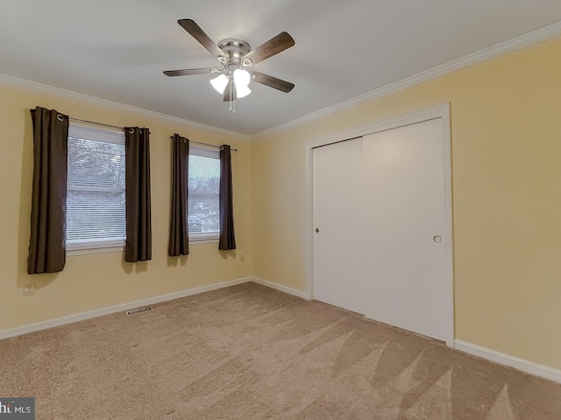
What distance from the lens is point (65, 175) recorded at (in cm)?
273

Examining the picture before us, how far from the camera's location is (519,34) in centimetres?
203

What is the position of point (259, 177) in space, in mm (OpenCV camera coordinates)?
(-350, -532, 4441)

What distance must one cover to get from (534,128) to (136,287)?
13.8 ft

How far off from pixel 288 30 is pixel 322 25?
237 mm

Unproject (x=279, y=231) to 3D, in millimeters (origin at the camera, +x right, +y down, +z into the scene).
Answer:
(-30, 334, 4153)

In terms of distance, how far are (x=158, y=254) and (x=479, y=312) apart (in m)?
3.50

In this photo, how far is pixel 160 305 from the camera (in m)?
3.37

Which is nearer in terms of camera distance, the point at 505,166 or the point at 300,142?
the point at 505,166

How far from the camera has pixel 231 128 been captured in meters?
4.13

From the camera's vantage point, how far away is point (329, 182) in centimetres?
350

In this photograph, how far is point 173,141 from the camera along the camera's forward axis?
11.8 ft

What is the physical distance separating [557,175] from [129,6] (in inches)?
122

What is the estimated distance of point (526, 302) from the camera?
6.76 ft

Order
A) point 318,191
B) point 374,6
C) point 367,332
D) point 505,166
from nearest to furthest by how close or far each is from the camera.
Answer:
point 374,6, point 505,166, point 367,332, point 318,191

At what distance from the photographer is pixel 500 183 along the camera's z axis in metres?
2.17

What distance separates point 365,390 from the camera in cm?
182

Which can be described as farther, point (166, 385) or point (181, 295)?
point (181, 295)

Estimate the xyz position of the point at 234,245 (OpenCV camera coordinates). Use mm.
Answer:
(-722, 564, 4189)

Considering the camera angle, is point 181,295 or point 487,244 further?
point 181,295

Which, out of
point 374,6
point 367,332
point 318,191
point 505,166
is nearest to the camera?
point 374,6

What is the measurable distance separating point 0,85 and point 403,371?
434 centimetres

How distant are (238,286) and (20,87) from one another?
3503 millimetres
